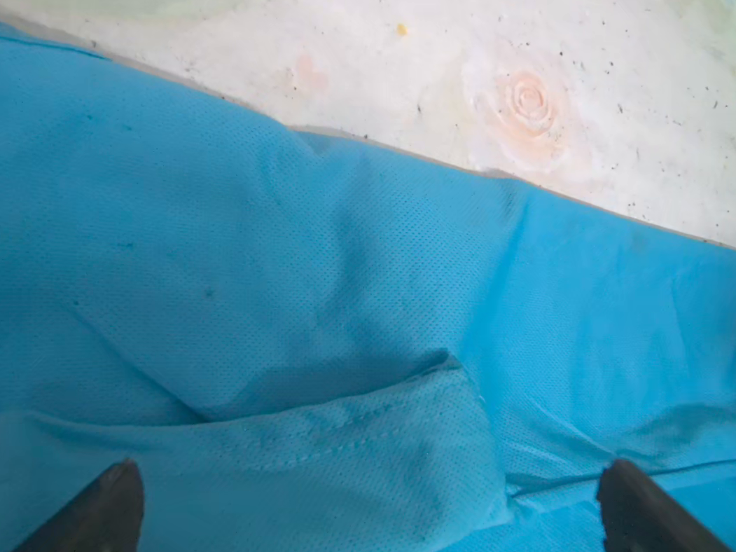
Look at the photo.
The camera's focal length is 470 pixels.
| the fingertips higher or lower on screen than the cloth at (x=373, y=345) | lower |
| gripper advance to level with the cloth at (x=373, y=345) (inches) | 3.1 |
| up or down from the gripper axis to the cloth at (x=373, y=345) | down |
